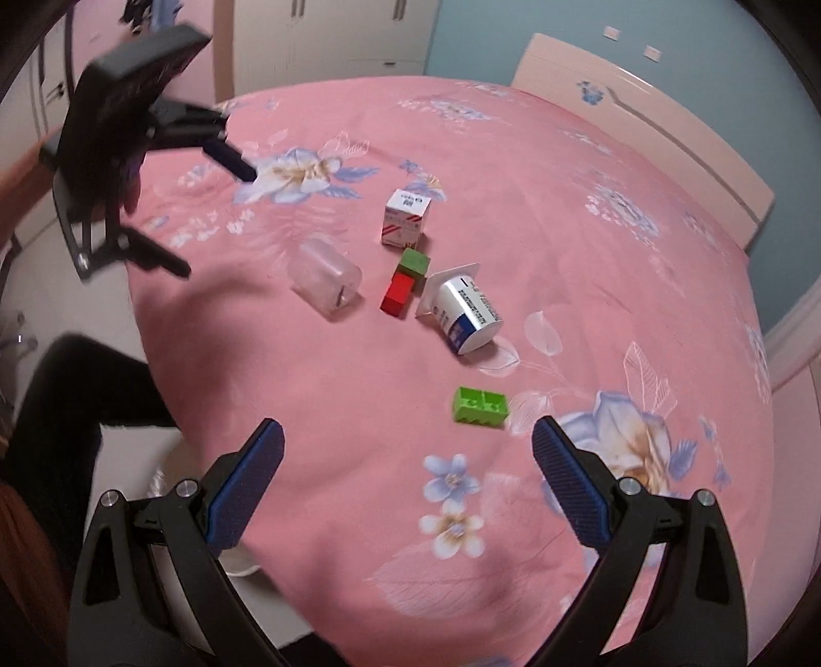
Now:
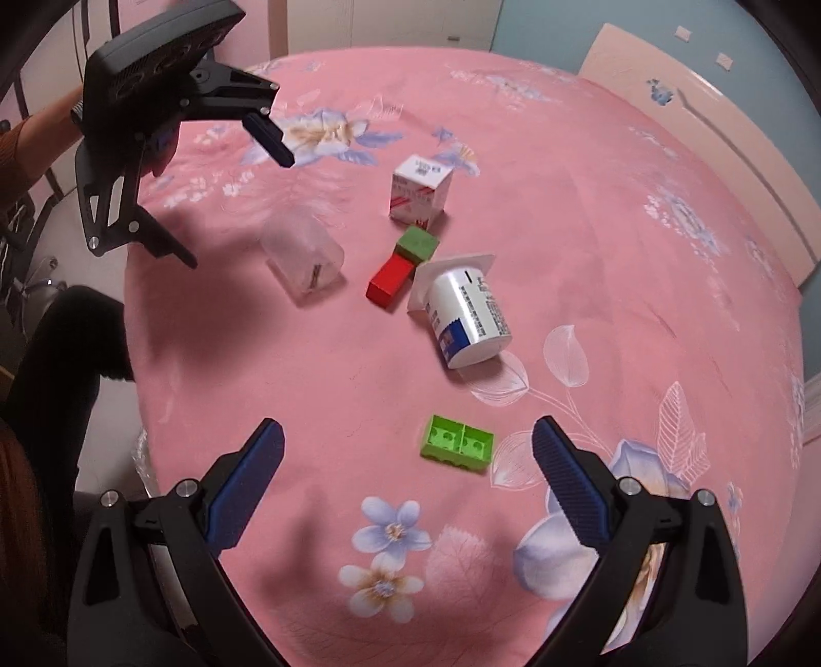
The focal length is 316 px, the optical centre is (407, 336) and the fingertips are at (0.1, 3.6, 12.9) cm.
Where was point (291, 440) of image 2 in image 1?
[353, 426]
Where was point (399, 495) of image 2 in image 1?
[448, 451]
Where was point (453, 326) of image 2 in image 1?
[460, 319]
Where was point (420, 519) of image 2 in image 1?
[468, 468]
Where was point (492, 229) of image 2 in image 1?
[469, 243]
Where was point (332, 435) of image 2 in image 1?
[386, 416]
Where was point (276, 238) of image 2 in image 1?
[304, 267]
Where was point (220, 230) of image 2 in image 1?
[237, 264]
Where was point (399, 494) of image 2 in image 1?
[448, 450]
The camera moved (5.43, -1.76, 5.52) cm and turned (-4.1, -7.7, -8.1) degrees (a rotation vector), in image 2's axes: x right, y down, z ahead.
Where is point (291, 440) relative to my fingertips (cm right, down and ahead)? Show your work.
Match in image 1: (353, 426)
Lens distortion: too large to triangulate
Depth ≈ 17.2 cm
Right of the camera ≈ -6.9 cm
Down from the camera ≈ 6.2 cm
Offset = (right, down, depth) - fingertips = (-6.9, 6.2, 17.2) - (0.1, 3.6, 12.9) = (-7.0, 2.6, 4.3) cm
Between the fingers? no
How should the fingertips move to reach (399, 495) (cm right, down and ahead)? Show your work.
Match in image 1: (448, 451)
Lens distortion: small
Corrected for the turn = (448, 451) rotated by (4.1, 7.7, 8.1) degrees = (475, 436)
Shift in x = 475 - 399 = 76 px
Pixels from centre = 475 - 407 = 68 px
Depth = (focal length * move right - pixels from centre * move ahead) / shift = (316 * 5.43 - 68 * 5.52) / 76 = (1715.88 - 375.36) / 76 = 1340.52 / 76 = 17.6 cm
Right of the camera ≈ -0.5 cm
Down from the camera ≈ 9.8 cm
Offset = (right, down, depth) - fingertips = (-0.5, 9.8, 17.6) - (0.1, 3.6, 12.9) = (-0.6, 6.2, 4.7) cm
Between the fingers? no
